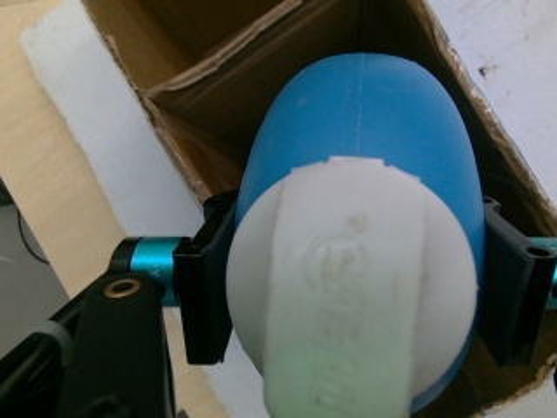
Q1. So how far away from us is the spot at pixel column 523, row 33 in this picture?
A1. It's about 26.3 cm away.

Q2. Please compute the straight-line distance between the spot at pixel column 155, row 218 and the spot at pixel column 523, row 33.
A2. The distance is about 32.0 cm.

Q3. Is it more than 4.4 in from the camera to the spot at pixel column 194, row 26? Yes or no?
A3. Yes.

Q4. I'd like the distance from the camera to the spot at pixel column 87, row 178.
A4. The depth is 35.1 cm.

